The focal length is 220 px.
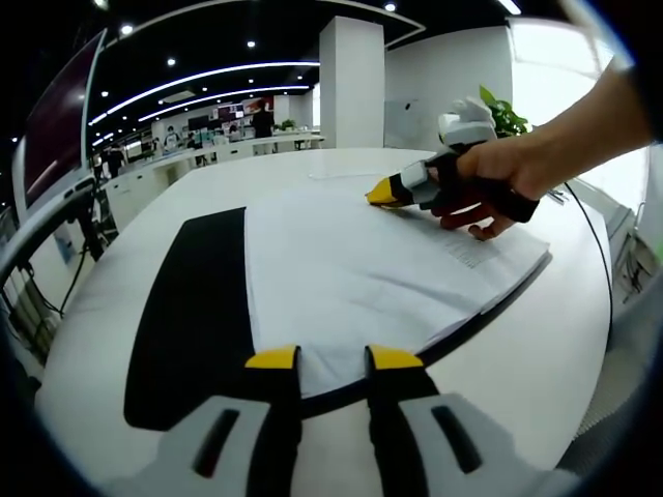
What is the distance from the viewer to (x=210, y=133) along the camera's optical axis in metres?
4.309

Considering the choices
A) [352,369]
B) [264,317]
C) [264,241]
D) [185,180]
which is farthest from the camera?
[185,180]

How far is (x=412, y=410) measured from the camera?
5.4 cm

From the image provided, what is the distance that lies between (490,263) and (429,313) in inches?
3.94

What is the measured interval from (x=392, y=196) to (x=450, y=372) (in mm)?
205

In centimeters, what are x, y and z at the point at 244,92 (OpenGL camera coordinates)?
(-272.1, 477.0, -501.7)

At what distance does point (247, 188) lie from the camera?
43.1 cm

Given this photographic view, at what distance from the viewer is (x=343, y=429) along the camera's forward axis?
82mm

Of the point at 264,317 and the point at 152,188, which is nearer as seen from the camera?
the point at 264,317

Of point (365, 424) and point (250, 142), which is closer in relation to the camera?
point (365, 424)

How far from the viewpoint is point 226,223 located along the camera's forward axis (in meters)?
0.284

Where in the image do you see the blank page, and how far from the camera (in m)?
(341,270), 0.185 m

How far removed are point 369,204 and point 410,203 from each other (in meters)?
0.064

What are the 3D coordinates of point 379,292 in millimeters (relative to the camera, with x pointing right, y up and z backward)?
(35, -33, -160)

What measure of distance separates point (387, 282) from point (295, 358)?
0.321 ft

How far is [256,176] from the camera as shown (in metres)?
0.534

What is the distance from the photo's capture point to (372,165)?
2.057 feet

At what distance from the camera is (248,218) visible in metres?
0.290
